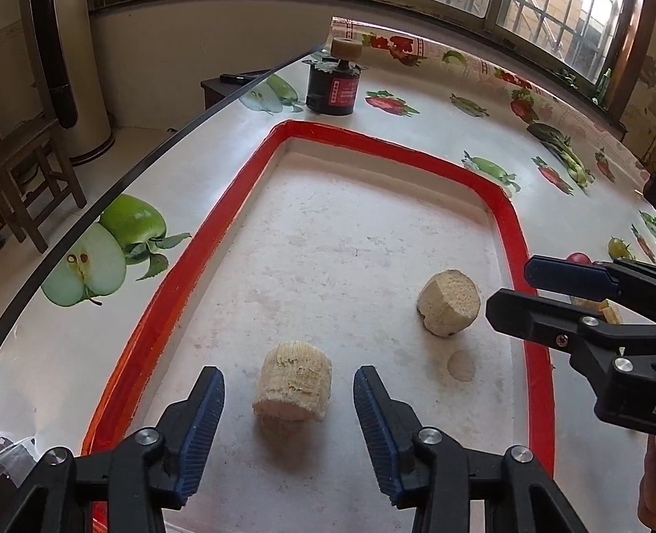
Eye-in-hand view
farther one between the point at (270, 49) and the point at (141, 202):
The point at (270, 49)
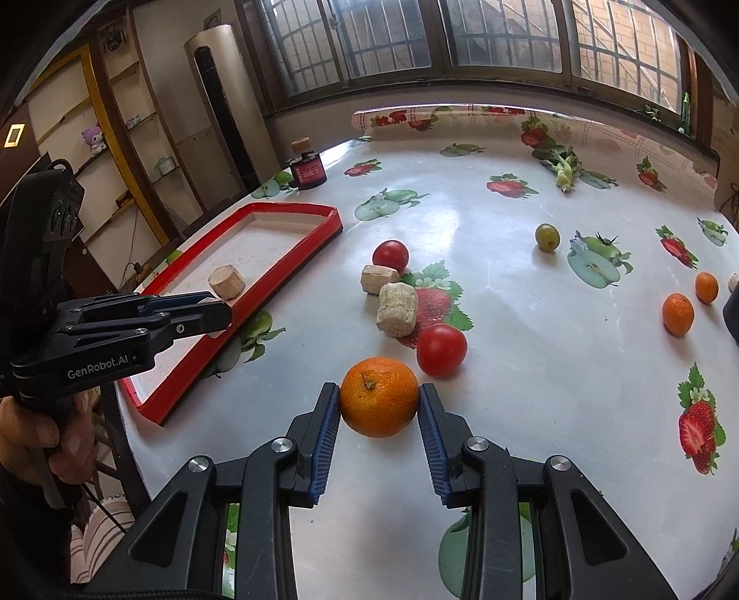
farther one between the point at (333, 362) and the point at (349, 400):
The point at (333, 362)
